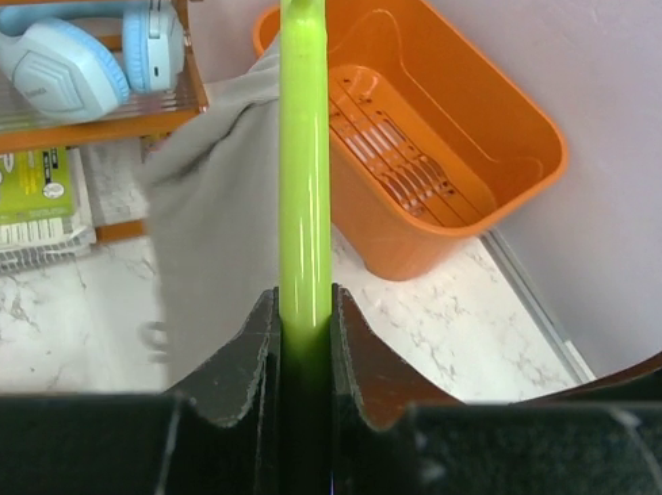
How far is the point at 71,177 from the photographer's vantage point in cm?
62.8

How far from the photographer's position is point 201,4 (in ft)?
2.220

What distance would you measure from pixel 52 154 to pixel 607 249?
687 mm

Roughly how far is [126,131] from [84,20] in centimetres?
11.0

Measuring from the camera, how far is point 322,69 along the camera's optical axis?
130mm

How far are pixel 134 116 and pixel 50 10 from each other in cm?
12.1

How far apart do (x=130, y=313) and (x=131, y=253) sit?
77 millimetres

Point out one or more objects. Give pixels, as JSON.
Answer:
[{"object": "hanger", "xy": [305, 112]}]

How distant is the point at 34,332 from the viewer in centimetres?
57.3

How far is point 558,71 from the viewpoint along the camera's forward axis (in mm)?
648

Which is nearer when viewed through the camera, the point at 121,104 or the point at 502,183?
the point at 121,104

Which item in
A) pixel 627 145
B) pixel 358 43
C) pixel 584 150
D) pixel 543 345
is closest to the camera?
pixel 627 145

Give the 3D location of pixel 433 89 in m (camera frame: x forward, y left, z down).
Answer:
(0.788, -0.153, -0.235)

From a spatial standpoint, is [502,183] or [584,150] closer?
[584,150]

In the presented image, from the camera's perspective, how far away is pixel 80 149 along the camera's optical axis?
69.1cm

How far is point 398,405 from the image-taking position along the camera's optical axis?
74 millimetres

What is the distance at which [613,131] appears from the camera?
24.06 inches

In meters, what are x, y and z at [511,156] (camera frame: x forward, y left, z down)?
(0.728, -0.246, -0.125)
